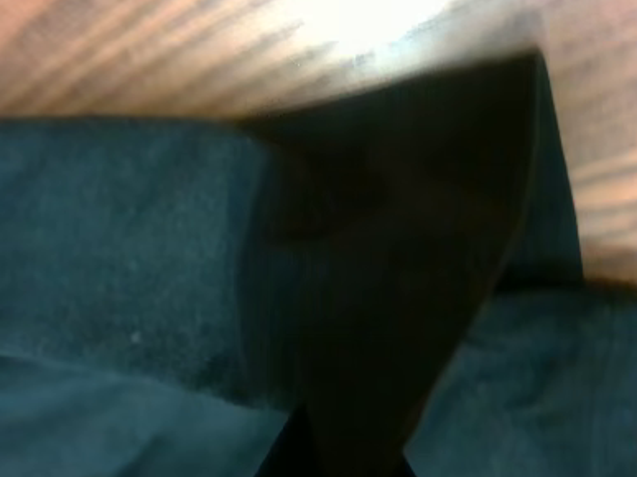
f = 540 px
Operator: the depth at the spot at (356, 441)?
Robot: 7.3 cm
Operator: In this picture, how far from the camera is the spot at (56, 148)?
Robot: 19.5 cm
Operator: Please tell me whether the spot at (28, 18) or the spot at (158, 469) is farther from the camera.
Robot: The spot at (158, 469)
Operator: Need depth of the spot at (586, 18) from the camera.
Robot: 14.7 cm
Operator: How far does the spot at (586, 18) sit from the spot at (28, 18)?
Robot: 18.3 cm
